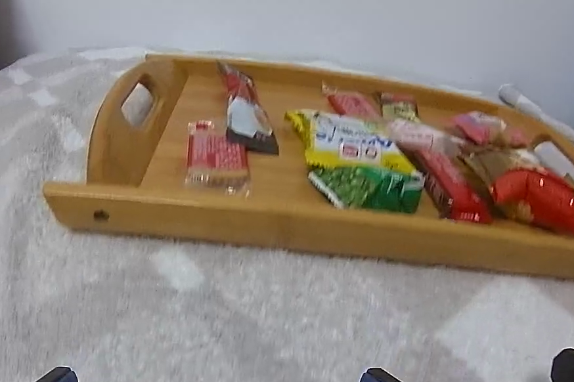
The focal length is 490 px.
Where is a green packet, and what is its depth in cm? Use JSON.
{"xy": [380, 189], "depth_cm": 25.1}
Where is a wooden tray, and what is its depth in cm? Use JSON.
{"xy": [135, 191], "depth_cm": 23.8}
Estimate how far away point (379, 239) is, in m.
0.240
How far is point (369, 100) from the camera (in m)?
0.423
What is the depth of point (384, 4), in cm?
58.2
